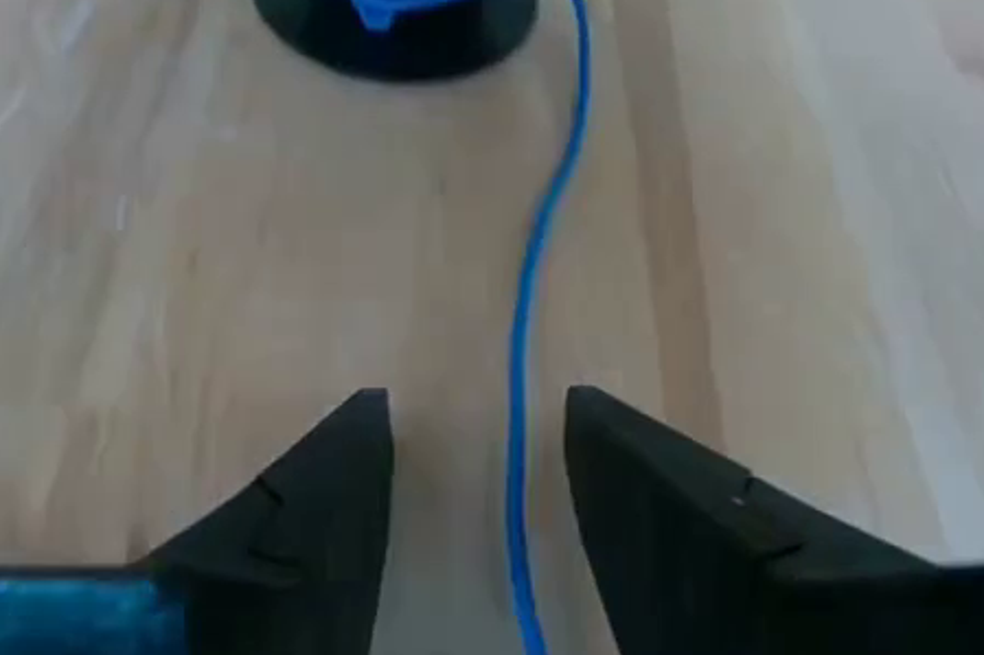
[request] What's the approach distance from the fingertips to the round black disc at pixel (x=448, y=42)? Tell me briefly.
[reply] The round black disc at pixel (x=448, y=42): 6.5 cm.
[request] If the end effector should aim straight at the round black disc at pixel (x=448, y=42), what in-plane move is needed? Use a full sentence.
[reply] Move 0.2 cm left and 5.6 cm up to align with the round black disc at pixel (x=448, y=42).
